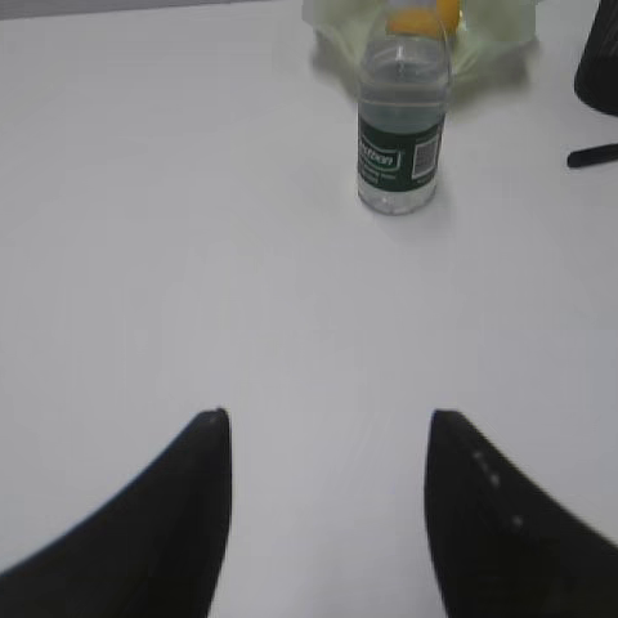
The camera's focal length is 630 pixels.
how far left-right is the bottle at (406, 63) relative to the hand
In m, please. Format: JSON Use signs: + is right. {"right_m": 0.051}
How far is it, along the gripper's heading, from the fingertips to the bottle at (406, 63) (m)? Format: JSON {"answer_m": 0.301}
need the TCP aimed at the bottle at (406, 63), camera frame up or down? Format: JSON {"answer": "up"}
